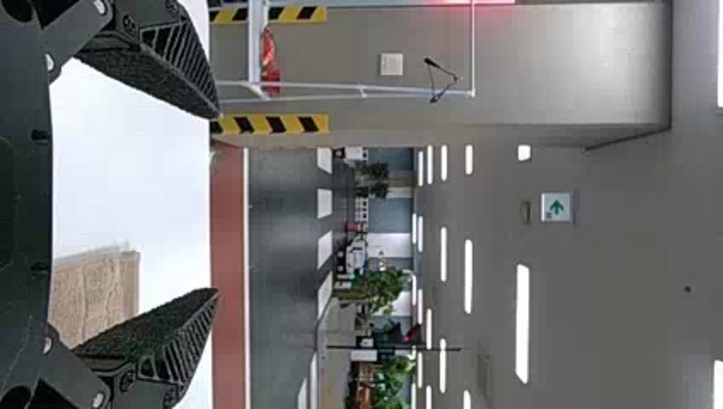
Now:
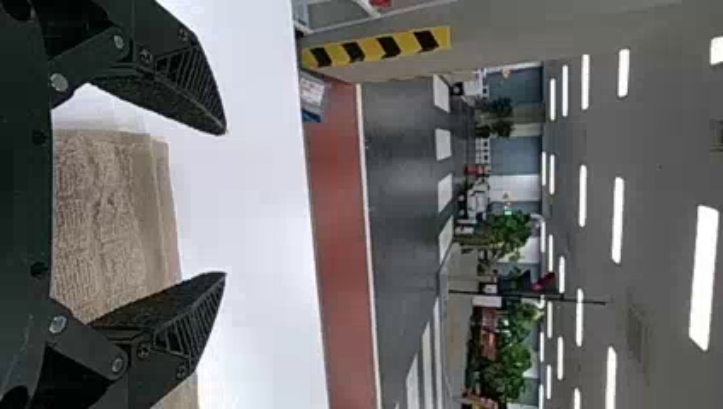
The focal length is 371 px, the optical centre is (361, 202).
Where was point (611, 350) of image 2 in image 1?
[466, 393]
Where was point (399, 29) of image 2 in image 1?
[286, 112]
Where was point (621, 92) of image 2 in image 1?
[468, 171]
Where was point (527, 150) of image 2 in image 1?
[401, 211]
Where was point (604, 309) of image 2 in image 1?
[460, 355]
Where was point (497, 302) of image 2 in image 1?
[372, 356]
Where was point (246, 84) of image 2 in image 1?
[179, 204]
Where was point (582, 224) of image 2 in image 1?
[443, 278]
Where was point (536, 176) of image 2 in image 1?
[408, 234]
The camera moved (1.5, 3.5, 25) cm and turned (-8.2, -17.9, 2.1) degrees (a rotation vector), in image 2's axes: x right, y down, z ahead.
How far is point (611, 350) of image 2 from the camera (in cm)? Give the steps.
Same point in image 1: (466, 393)
Lens distortion: small
With the camera's turn undone = (466, 393) rotated by (8.2, 17.9, -2.1) degrees = (603, 346)
Shift in x = 603 − 611 = -8 px, too small to triangulate
Estimated depth ≈ 569.1 cm
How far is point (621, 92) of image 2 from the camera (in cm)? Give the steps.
Same point in image 1: (468, 171)
Lens distortion: small
With the camera's turn undone = (468, 171) rotated by (8.2, 17.9, -2.1) degrees = (614, 99)
Shift in x = 614 − 621 = -7 px, too small to triangulate
Estimated depth ≈ 517.6 cm
